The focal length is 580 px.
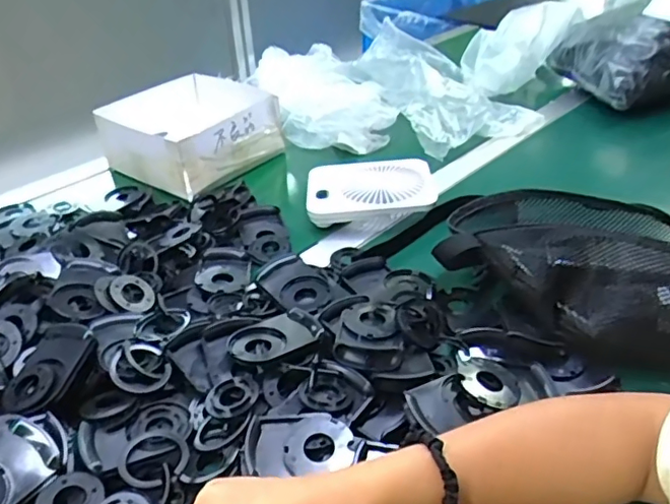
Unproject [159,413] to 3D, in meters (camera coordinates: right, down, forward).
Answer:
(-0.145, 0.134, 0.479)

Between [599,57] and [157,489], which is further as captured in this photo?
[599,57]

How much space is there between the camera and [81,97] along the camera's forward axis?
166.1 centimetres

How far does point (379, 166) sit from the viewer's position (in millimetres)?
800

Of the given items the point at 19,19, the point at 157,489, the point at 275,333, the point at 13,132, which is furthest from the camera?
the point at 13,132

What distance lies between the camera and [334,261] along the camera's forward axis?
0.671 meters

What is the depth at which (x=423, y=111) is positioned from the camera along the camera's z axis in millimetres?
901

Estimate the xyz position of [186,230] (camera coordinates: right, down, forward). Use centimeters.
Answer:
(-17.8, -2.6, 68.8)

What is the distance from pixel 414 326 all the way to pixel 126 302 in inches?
11.05

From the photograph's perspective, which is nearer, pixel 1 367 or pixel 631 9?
pixel 1 367

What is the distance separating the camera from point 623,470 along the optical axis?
37.9 cm

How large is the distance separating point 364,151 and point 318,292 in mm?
388

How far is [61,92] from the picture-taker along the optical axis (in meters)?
1.634

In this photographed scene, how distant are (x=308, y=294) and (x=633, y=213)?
0.333 m

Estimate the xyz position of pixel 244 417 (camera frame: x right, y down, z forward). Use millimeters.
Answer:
(-73, 132, 461)

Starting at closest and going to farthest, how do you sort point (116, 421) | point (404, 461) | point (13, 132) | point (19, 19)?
point (404, 461)
point (116, 421)
point (19, 19)
point (13, 132)

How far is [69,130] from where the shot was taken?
171.8 cm

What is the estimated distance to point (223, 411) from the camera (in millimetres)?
461

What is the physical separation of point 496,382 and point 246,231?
0.379m

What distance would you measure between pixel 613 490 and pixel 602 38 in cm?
86.4

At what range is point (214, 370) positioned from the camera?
505 millimetres

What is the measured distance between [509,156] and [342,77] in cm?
32.1
